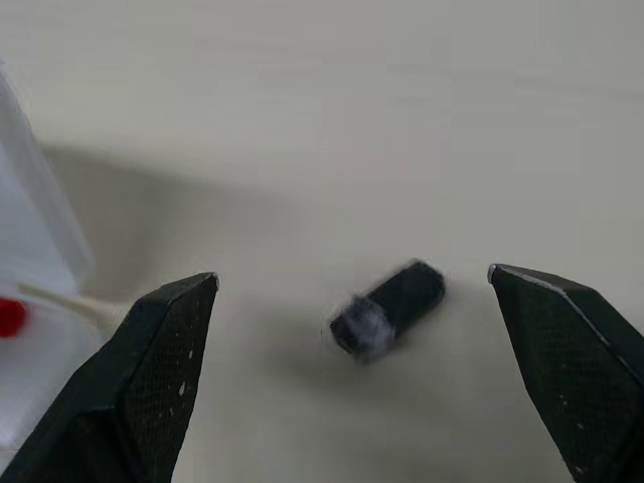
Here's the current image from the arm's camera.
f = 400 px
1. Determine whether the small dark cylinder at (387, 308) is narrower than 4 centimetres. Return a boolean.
true
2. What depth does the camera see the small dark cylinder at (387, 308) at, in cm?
12.2 centimetres
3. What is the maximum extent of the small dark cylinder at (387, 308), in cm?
3.8 centimetres
